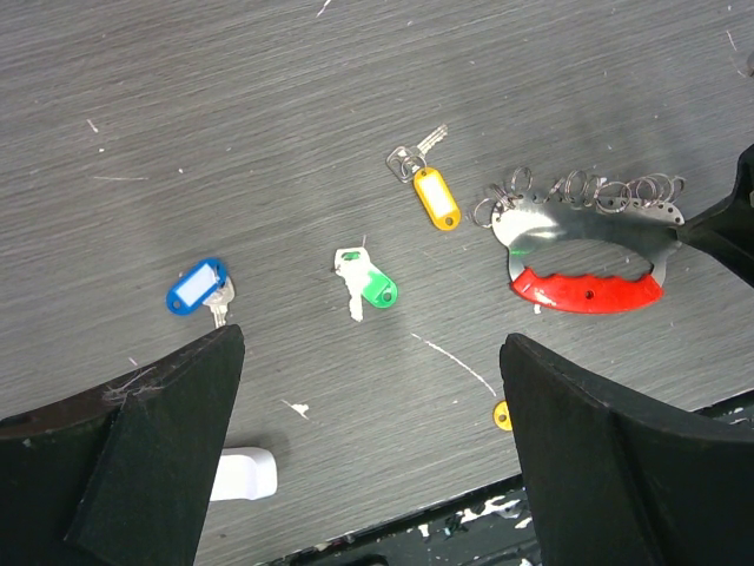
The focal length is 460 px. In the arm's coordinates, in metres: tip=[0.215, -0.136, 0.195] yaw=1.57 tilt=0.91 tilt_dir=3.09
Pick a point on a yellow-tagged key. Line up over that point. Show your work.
Yellow-tagged key: pixel (438, 201)
Where the gripper would land: (355, 314)
Error right in the picture ≈ 0.058 m
Error up in the picture ≈ 0.082 m
Picture right, in the arm's axes = (cos(yaw), sin(yaw)) = (cos(1.57), sin(1.57)) = (0.001, 1.000)
Picture up, in the arm's axes = (-sin(yaw), cos(yaw)) = (-1.000, 0.001)
Move = error right × picture right + error up × picture up = 0.058 × (0.001, 1.000) + 0.082 × (-1.000, 0.001) = (-0.082, 0.058) m
New position = tip + move = (0.215, -0.136) + (-0.082, 0.058) = (0.133, -0.078) m
Distance to move = √((-0.082)² + 0.058²) = 0.100 m
Lined up before moving (within 0.02 m)? 0.100 ≥ 0.02, so no
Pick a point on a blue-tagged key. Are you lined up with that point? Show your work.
Blue-tagged key: pixel (207, 276)
Where the gripper would land: (355, 314)
Error right in the picture ≈ -0.103 m
Error up in the picture ≈ 0.025 m
Picture right, in the arm's axes = (cos(yaw), sin(yaw)) = (cos(1.57), sin(1.57)) = (0.001, 1.000)
Picture up, in the arm's axes = (-sin(yaw), cos(yaw)) = (-1.000, 0.001)
Move = error right × picture right + error up × picture up = -0.103 × (0.001, 1.000) + 0.025 × (-1.000, 0.001) = (-0.025, -0.103) m
New position = tip + move = (0.215, -0.136) + (-0.025, -0.103) = (0.190, -0.239) m
Distance to move = √((-0.025)² + (-0.103)²) = 0.106 m
Lined up (within 0.02 m)? 0.106 ≥ 0.02, so no
